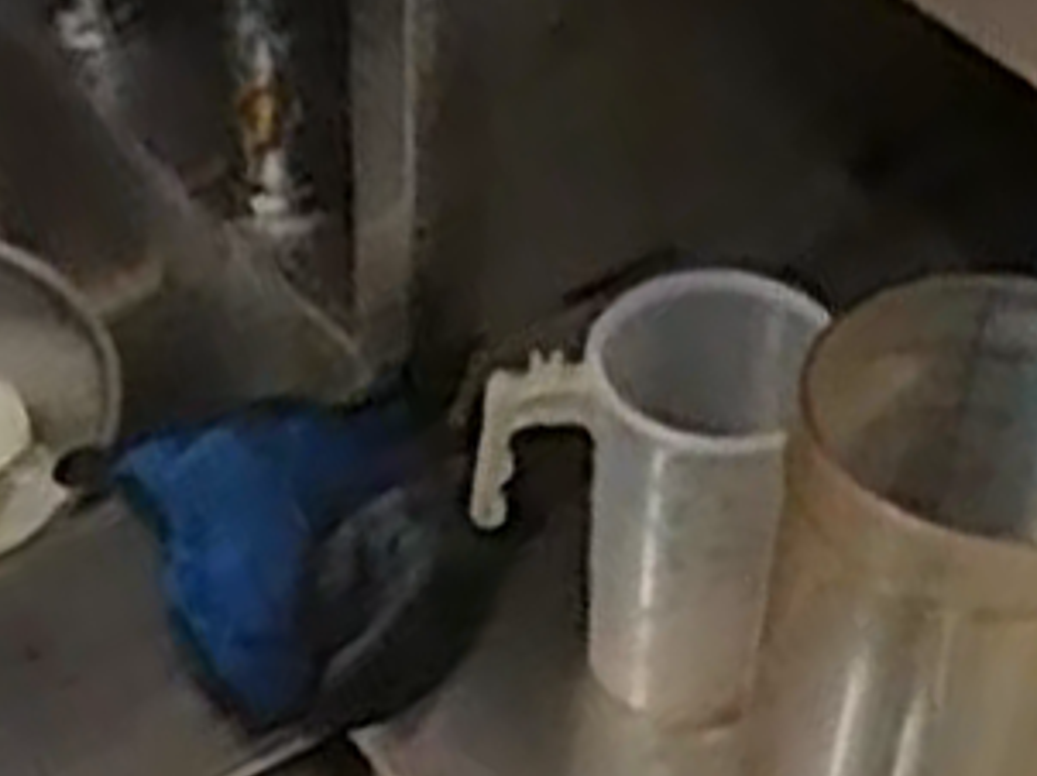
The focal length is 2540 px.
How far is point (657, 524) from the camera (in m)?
0.731
